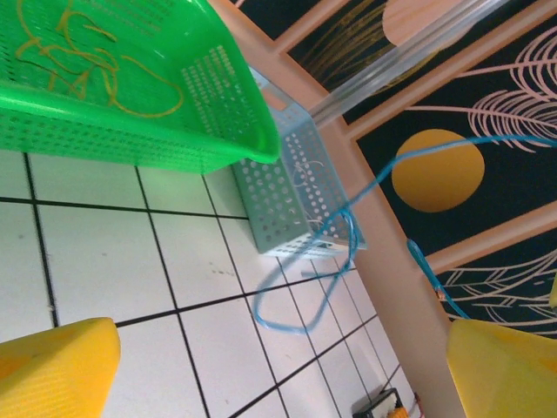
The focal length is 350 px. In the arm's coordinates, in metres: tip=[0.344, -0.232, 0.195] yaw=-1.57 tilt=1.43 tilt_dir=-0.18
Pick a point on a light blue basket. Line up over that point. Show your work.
Light blue basket: pixel (291, 195)
Where the gripper would land: below the image
Gap right in the image ≈ 0.143 m
Gap up in the image ≈ 0.291 m
Image right, in the arm's axes = (cos(yaw), sin(yaw)) = (cos(-1.57), sin(-1.57)) = (0.001, -1.000)
Image up, in the arm's axes = (-sin(yaw), cos(yaw)) = (1.000, 0.001)
Move = gap right · image right + gap up · image up = 0.143 · (0.001, -1.000) + 0.291 · (1.000, 0.001) = (0.291, -0.143) m
Target = tip + move = (0.344, -0.232) + (0.291, -0.143) = (0.635, -0.375) m
Distance to move = √(0.291² + (-0.143)²) = 0.324 m
Lined up before moving (within 0.02 m)? 0.324 ≥ 0.02, so no
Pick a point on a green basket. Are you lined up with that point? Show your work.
Green basket: pixel (223, 125)
Where the gripper would land: below the image
Gap right in the image ≈ 0.043 m
Gap up in the image ≈ 0.367 m
Image right, in the arm's axes = (cos(yaw), sin(yaw)) = (cos(-1.57), sin(-1.57)) = (0.001, -1.000)
Image up, in the arm's axes = (-sin(yaw), cos(yaw)) = (1.000, 0.001)
Move = gap right · image right + gap up · image up = 0.043 · (0.001, -1.000) + 0.367 · (1.000, 0.001) = (0.367, -0.043) m
Target = tip + move = (0.344, -0.232) + (0.367, -0.043) = (0.711, -0.275) m
Distance to move = √(0.367² + (-0.043)²) = 0.370 m
Lined up (within 0.02 m)? 0.370 ≥ 0.02, so no
